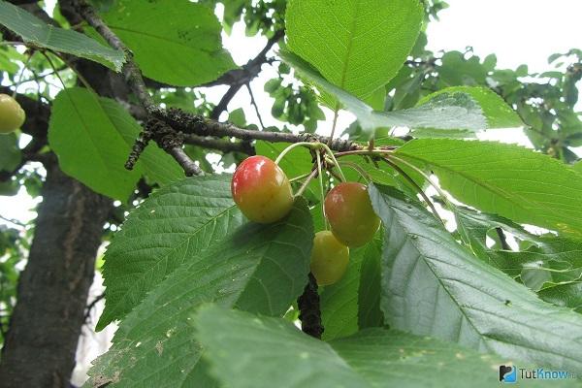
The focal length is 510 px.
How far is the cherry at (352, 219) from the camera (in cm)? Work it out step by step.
Edge pixels: (338, 183), (363, 244)
Physical size: about 2.1 cm
Apparent size = sqrt((363 - 338)^2 + (244 - 183)^2) = 66 px
Distance = focal length * physical size / apparent size = 510 * 2.1 / 66 = 16.2 cm
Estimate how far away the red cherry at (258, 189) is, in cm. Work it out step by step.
Edge pixels: (261, 155), (261, 223)
Physical size: about 2.1 cm
Apparent size = 223 - 155 = 68 px
Distance = focal length * physical size / apparent size = 510 * 2.1 / 68 = 15.8 cm
